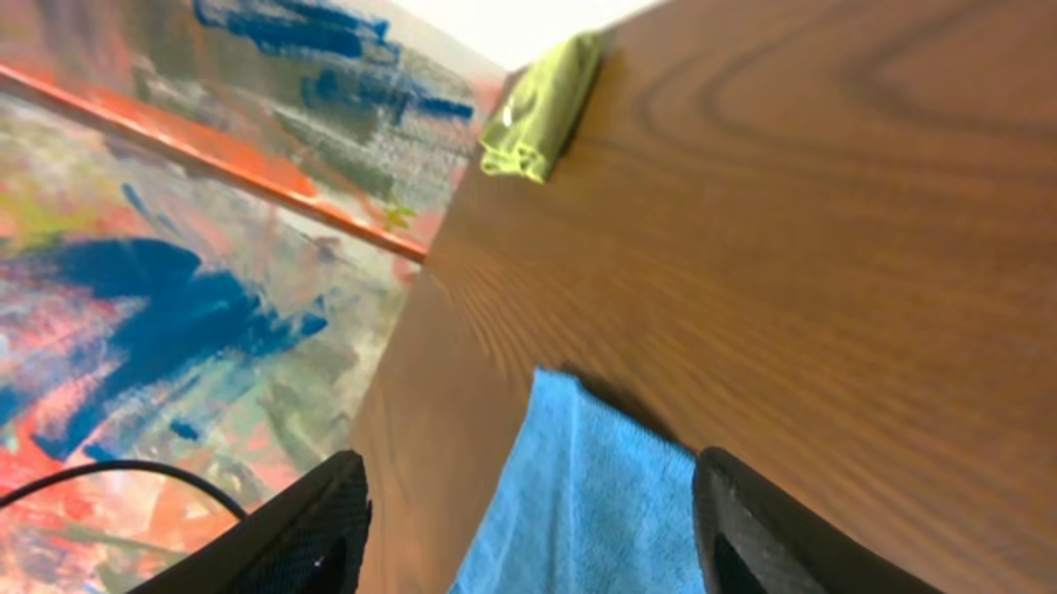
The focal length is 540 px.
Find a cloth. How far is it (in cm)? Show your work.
Position in the image: (526, 131)
Endpoints: (505, 173), (572, 39)
Apparent size = √((572 - 505)² + (173 - 39)²) = 150 px
Real size ≈ 14.5 cm
Distance from the camera = focal length × real size / apparent size = 540 × 14.5 / 150 = 52.2 cm
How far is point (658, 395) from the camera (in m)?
0.278
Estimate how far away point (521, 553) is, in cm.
33.3
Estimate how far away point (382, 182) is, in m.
1.116
